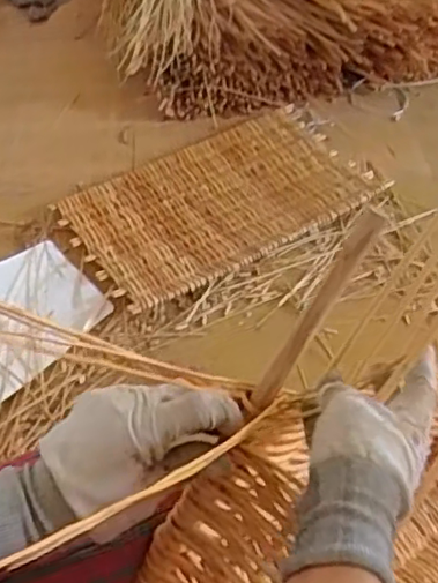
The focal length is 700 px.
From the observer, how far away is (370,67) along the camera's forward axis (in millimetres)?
1449

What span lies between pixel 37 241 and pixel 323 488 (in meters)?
0.94

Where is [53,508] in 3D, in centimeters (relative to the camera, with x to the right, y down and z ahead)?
(-9.9, 12.9, 44.3)

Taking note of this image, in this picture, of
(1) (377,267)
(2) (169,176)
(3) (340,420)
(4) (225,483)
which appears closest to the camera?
(3) (340,420)

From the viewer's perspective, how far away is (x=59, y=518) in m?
0.44

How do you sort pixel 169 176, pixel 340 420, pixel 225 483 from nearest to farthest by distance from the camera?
pixel 340 420, pixel 225 483, pixel 169 176

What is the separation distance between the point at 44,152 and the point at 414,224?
0.73 metres

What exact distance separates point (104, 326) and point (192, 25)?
0.66 metres

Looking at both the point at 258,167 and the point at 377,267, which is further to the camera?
the point at 258,167

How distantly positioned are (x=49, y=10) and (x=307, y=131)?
0.81m

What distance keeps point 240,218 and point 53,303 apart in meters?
0.36

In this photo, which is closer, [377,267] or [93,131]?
[377,267]

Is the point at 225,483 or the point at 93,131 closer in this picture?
the point at 225,483

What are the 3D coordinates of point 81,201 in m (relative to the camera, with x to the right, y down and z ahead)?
(-0.254, -0.167, 1.286)

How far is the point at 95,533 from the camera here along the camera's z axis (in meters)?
0.46

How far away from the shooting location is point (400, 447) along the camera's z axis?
16.88 inches

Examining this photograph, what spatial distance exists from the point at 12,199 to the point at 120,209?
0.751 ft

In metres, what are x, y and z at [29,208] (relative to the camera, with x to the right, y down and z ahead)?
(-0.352, -0.156, 1.298)

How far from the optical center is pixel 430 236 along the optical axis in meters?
1.24

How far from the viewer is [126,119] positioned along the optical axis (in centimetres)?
145.9

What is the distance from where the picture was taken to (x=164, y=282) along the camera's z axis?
115.2 cm

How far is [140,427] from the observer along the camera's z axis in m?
0.45

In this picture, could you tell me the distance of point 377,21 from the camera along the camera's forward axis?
1.31m
